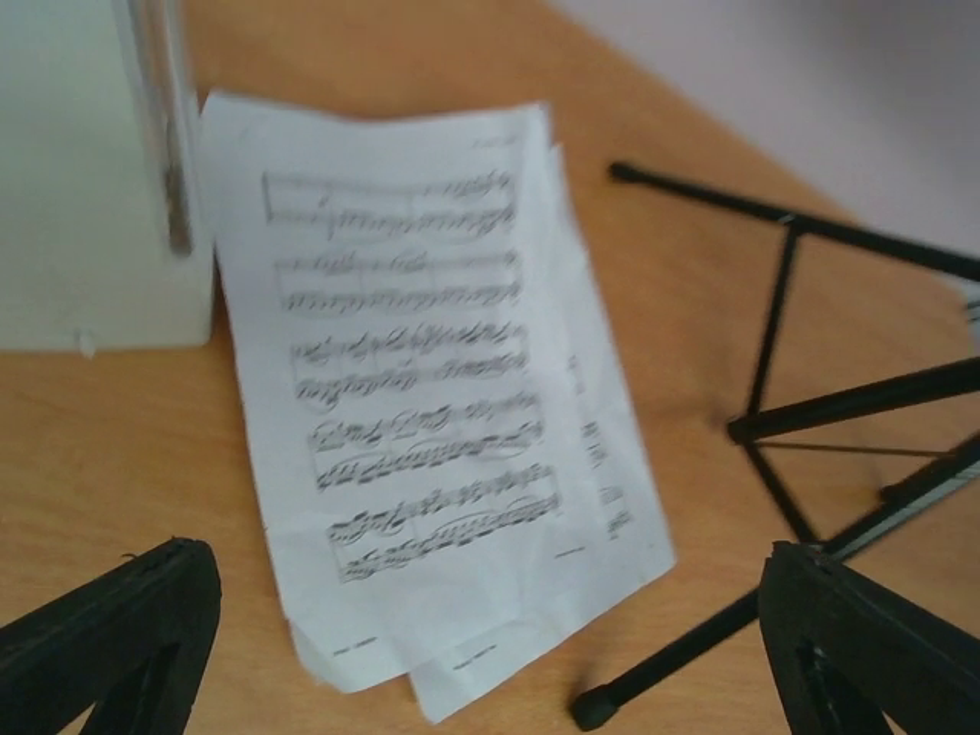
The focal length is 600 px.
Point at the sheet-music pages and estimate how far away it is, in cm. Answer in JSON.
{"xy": [429, 414], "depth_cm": 34.7}
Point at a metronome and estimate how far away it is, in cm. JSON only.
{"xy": [92, 184], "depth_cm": 17.9}
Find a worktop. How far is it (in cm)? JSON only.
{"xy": [138, 444], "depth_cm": 26.9}
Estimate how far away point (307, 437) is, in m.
0.302
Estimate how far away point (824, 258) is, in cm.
64.4
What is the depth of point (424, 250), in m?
0.362
